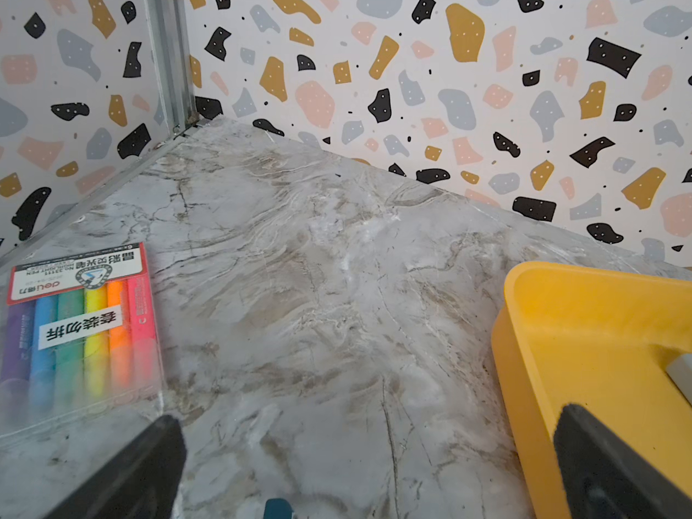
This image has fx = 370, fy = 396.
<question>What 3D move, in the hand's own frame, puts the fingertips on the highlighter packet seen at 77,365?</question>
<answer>left 192 millimeters, down 106 millimeters, forward 120 millimeters</answer>
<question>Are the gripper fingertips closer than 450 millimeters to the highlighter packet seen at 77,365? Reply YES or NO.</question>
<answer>YES</answer>
